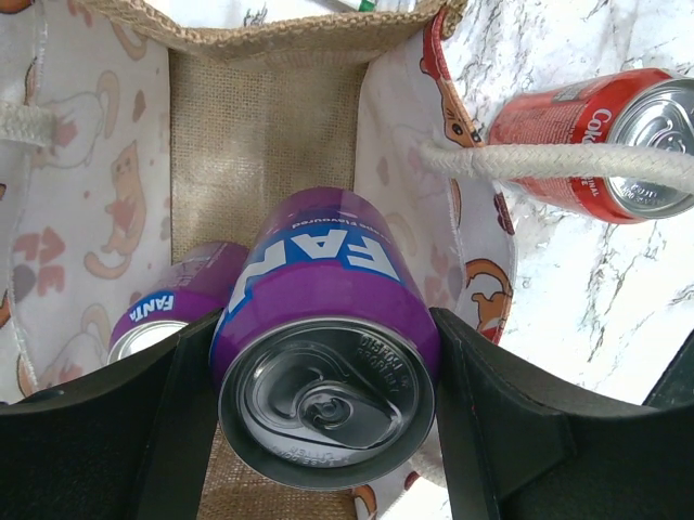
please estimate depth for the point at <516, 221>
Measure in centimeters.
Approx. 29.2 cm
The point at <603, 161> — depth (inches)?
Approx. 4.9 in
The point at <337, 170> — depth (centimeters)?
Approx. 27.2 cm
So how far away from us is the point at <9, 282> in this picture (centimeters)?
Approx. 15.5 cm
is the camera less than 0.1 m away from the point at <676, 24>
Nope
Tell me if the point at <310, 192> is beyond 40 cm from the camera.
Nope
